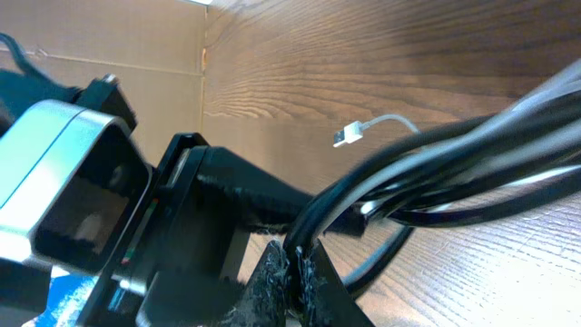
pixel (180,150) observed depth: 15.3 cm
pixel (442,242) camera range: 25.2 cm
pixel (33,163) camera range: 7.3 cm
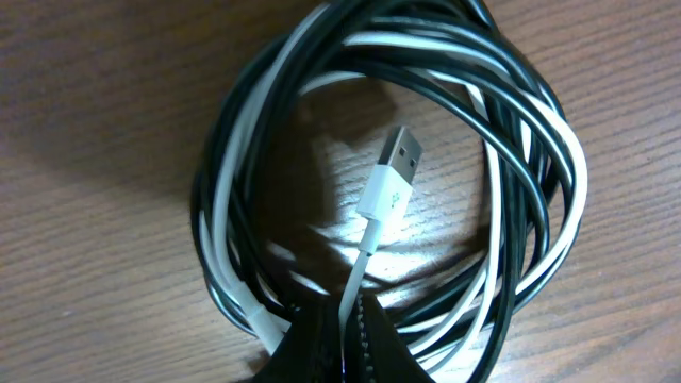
pixel (448,27) observed depth: 8.7 cm
pixel (438,262) camera range: 12.9 cm
pixel (101,279) camera range: 11.5 cm
